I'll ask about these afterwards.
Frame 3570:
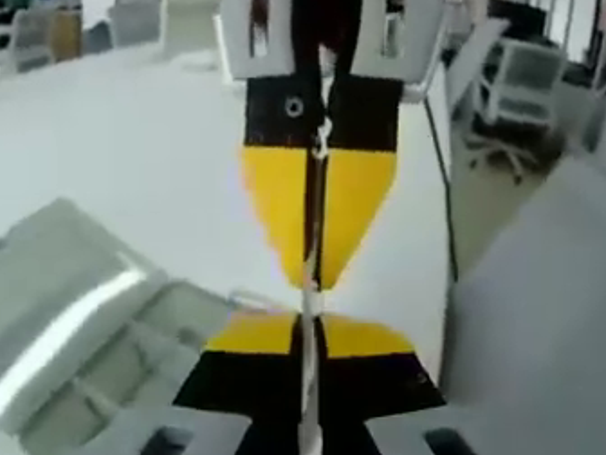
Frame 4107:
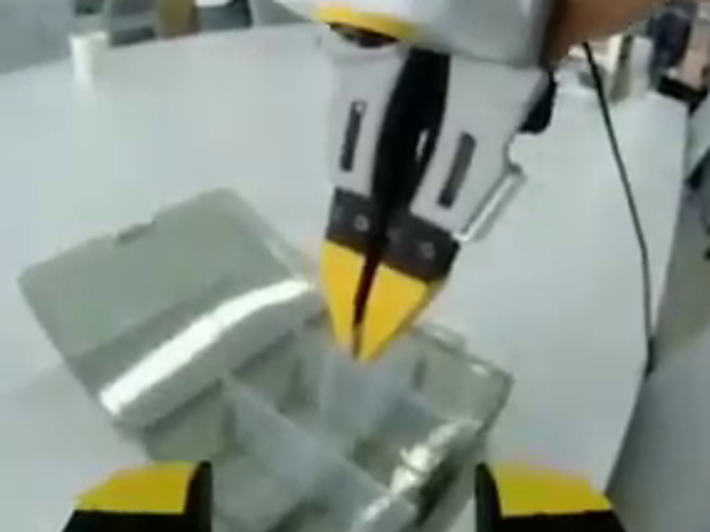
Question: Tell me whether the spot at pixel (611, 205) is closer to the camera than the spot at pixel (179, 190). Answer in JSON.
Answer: {"value": false}

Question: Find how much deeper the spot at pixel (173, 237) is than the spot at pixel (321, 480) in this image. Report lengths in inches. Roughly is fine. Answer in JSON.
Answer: {"value_in": 3}

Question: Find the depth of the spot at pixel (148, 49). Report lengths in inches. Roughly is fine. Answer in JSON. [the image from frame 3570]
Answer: {"value_in": 50}

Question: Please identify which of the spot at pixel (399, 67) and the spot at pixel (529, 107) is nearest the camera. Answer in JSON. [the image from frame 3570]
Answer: {"value": "spot at pixel (399, 67)"}

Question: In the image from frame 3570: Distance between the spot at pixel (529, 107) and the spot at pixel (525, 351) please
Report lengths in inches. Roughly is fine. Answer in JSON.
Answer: {"value_in": 98}

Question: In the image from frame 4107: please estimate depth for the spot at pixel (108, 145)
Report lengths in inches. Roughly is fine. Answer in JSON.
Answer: {"value_in": 24}

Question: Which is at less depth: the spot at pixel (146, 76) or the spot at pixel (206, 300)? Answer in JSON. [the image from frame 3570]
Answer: {"value": "spot at pixel (206, 300)"}

